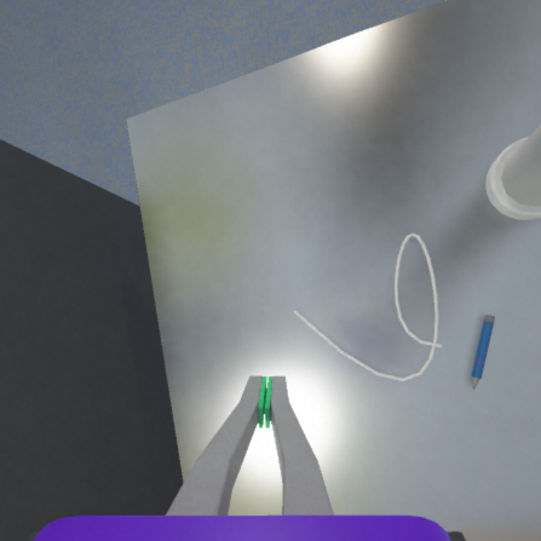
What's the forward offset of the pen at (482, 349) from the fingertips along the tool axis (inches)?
8.1in
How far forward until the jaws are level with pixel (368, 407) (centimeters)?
21.7cm
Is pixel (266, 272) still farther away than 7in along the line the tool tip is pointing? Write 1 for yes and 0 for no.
1
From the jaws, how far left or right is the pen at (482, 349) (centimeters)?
right 23.5cm
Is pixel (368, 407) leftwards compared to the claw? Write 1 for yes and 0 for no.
0
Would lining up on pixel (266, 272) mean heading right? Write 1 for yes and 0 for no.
0
